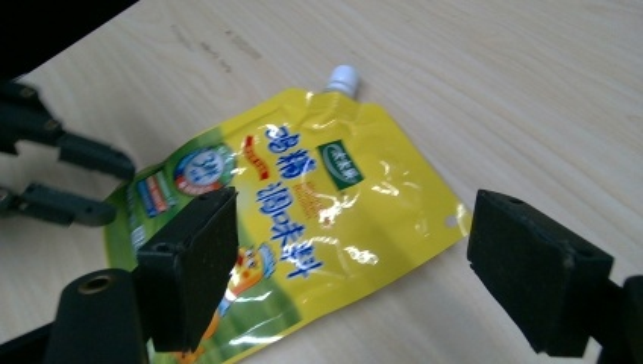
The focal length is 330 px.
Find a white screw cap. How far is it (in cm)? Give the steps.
Position in the image: (345, 79)
Endpoints: (332, 76), (358, 84)
Apparent size = sqrt((358 - 332)**2 + (84 - 76)**2) = 27 px
Actual size ~ 1.9 cm
Depth = focal length * actual size / apparent size = 330 * 1.9 / 27 = 23.2 cm
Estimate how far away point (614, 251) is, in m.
0.172
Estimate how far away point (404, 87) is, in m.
0.238
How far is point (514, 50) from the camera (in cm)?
23.4
